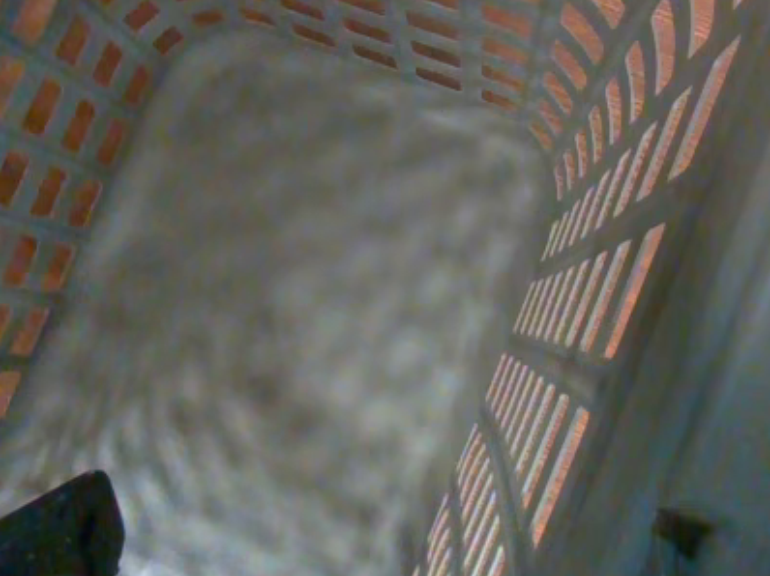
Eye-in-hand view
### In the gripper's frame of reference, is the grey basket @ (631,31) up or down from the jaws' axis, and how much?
Up 57mm.

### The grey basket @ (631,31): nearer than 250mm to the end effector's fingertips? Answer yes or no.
Yes.

